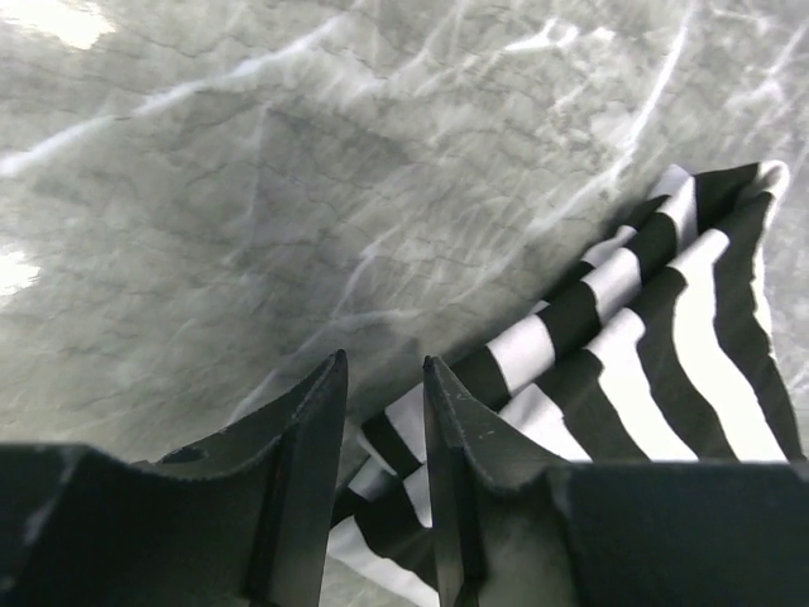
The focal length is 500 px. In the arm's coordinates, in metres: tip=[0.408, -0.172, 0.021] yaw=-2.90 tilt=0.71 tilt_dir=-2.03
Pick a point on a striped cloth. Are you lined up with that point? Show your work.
Striped cloth: at (641, 361)
Spot straight below the gripper: (370, 354)
Error right in the image ≈ 0.094 m
Error up in the image ≈ -0.012 m
Image right, in the arm's axes = (cos(yaw), sin(yaw)) = (cos(-2.90), sin(-2.90)) = (-0.971, -0.239)
Image up, in the arm's axes = (-sin(yaw), cos(yaw)) = (0.239, -0.971)
Move = error right · image right + error up · image up = 0.094 · (-0.971, -0.239) + (-0.012) · (0.239, -0.971) = (-0.094, -0.011) m
Goal = tip + move = (0.408, -0.172) + (-0.094, -0.011) = (0.314, -0.183) m
Length of the move = √((-0.094)² + (-0.011)²) = 0.095 m
Lined up (within 0.02 m)? 0.095 ≥ 0.02, so no
